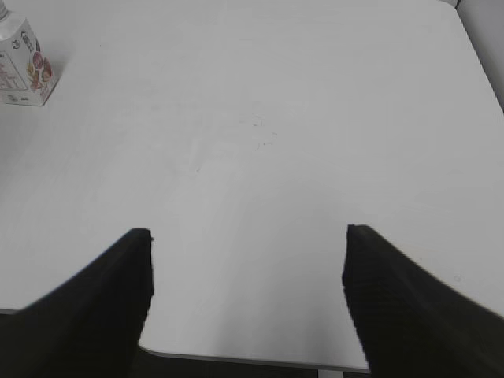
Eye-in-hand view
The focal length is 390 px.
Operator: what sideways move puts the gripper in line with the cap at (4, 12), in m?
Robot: Left: 0.244 m.
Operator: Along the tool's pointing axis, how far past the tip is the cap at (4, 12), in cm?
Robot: Roughly 33.6 cm.
